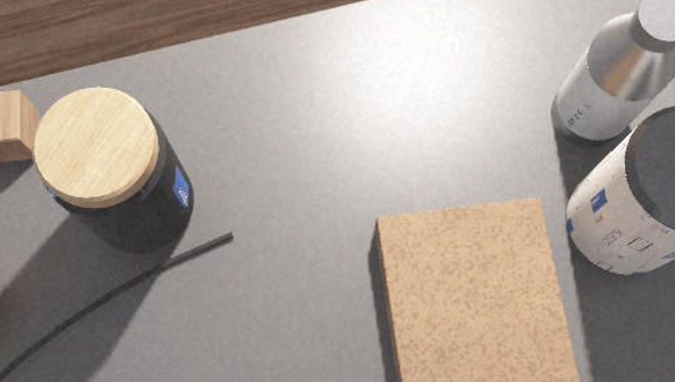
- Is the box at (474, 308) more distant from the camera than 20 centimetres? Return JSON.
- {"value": true}
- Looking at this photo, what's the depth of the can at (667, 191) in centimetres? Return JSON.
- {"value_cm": 40.0}
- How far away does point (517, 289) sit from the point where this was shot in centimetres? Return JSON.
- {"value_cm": 46.6}
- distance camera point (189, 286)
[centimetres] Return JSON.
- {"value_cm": 49.2}
